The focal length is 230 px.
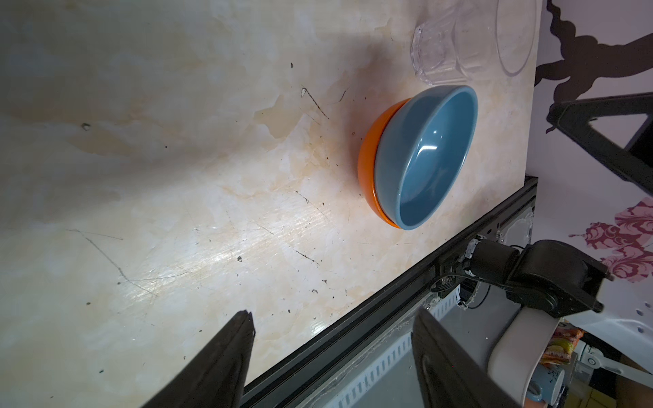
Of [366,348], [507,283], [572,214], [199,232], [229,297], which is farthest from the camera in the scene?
[572,214]

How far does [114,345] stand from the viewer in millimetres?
156

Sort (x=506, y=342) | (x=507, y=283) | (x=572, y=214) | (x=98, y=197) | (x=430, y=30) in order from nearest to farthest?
(x=98, y=197)
(x=430, y=30)
(x=507, y=283)
(x=572, y=214)
(x=506, y=342)

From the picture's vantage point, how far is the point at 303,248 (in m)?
0.226

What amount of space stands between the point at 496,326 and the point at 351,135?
2.045ft

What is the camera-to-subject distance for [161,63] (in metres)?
0.145

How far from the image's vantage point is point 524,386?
0.495 meters

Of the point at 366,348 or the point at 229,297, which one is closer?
the point at 229,297

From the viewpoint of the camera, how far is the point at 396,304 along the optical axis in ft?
1.060

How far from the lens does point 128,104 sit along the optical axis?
0.458 ft

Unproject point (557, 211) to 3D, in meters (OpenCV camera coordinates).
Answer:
(0.552, 0.040, 0.553)

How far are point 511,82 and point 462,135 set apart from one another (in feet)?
0.998

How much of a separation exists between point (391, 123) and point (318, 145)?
7.2 centimetres

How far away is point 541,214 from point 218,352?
767 millimetres

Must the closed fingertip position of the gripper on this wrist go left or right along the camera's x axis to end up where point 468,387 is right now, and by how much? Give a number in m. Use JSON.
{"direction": "right", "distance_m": 0.036}

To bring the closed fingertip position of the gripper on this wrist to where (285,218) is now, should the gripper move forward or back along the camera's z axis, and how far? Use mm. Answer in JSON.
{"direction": "forward", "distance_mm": 116}

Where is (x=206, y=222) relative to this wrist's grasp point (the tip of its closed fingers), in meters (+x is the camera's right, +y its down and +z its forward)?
(-0.094, -0.030, 0.081)

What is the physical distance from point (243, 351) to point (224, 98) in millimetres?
153

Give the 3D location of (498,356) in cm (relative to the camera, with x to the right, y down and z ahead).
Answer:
(41.0, 37.1, 55.5)

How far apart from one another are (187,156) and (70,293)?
4.05 inches

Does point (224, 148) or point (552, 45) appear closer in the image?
point (224, 148)

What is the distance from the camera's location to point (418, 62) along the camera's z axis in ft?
0.879

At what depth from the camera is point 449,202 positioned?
0.361 m

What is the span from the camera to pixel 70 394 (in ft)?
0.484

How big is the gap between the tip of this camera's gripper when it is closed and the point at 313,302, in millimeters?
162

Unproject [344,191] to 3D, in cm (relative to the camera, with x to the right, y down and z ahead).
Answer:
(1.6, -0.3, 24.2)

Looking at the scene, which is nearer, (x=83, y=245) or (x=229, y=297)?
(x=83, y=245)
